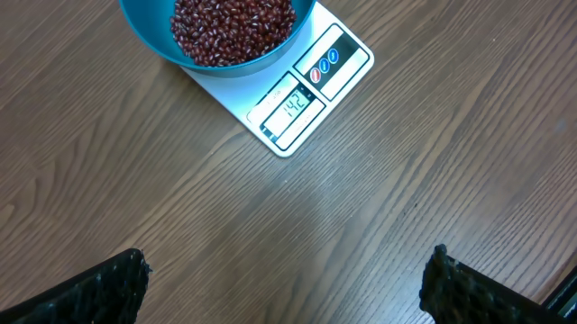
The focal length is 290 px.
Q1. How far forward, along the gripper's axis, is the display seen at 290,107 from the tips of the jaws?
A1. Approximately 23.5 centimeters.

